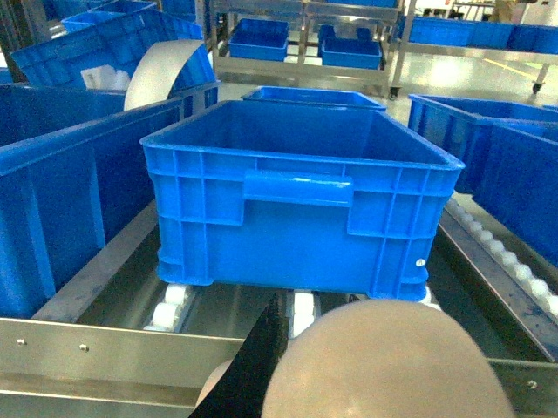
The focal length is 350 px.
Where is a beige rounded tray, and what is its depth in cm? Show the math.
Location: (384, 366)
Endpoints: (281, 358), (486, 358)
Apparent size = 486 − 281 = 205 px
Actual size ≈ 4.2 cm
Distance from the camera = focal length × actual size / apparent size = 350 × 4.2 / 205 = 7.2 cm
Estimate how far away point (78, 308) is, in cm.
33.4
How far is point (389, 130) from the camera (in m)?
0.585
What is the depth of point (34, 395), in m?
0.324
